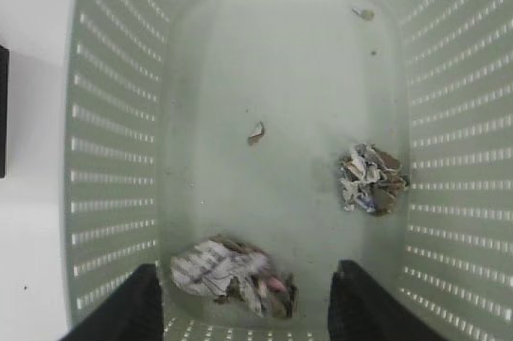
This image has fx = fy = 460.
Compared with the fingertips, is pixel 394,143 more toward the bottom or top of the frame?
Top.

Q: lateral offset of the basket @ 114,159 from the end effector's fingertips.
Left 5.3 cm.

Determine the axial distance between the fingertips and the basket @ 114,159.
8.5 cm.

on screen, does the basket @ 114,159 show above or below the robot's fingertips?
Above.

